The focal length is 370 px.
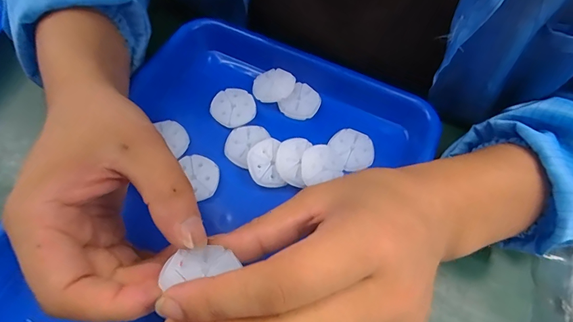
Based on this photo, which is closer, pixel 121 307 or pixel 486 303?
pixel 121 307

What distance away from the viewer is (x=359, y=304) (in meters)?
0.147

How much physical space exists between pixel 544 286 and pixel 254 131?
0.247m

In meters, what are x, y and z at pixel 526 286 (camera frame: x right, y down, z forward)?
(0.178, 0.093, 0.275)

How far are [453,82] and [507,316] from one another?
18.1cm

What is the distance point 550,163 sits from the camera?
22.0 centimetres

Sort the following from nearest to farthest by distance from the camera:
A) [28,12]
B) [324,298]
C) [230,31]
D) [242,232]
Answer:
[324,298] < [242,232] < [28,12] < [230,31]

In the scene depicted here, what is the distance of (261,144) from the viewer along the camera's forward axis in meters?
0.291

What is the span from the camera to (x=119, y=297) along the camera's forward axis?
0.525 ft

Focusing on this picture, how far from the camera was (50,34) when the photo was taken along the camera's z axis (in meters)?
0.242

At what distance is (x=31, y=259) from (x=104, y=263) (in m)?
0.031

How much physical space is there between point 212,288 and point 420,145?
21.9 centimetres

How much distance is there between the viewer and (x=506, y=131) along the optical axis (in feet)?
0.829

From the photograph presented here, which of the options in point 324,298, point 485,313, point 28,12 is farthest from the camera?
point 485,313

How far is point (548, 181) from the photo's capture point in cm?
22.2

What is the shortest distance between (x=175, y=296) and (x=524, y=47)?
26.4cm

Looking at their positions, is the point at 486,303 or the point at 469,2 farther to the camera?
the point at 486,303

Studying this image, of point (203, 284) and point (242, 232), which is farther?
point (242, 232)

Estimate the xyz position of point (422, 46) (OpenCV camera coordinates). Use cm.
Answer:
(10.6, -8.9, 28.8)

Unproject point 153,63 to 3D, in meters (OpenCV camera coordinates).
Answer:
(-0.115, -0.084, 0.319)

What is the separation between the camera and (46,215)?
0.536ft

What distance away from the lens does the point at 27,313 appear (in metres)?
0.231

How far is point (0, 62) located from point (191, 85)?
18.3 cm
